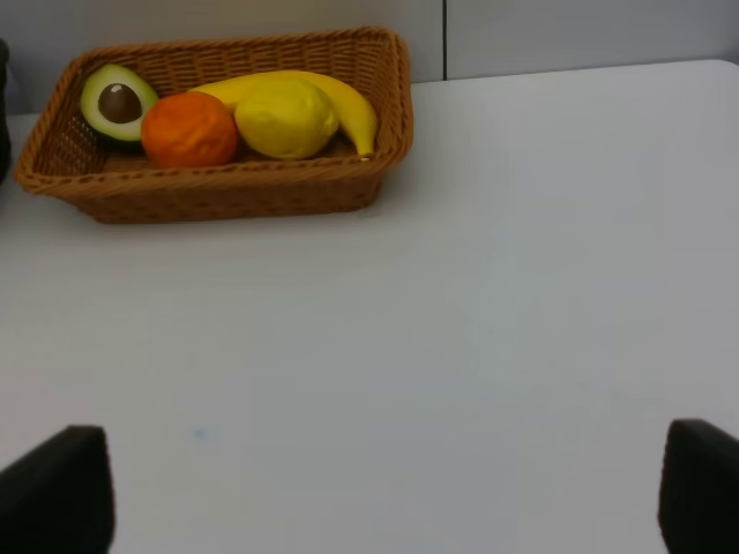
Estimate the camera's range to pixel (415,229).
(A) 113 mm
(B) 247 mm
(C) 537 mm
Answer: C
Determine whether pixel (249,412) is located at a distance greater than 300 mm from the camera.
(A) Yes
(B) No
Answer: A
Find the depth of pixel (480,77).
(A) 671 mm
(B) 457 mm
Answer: A
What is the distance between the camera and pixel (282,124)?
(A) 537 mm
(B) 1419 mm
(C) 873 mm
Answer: A
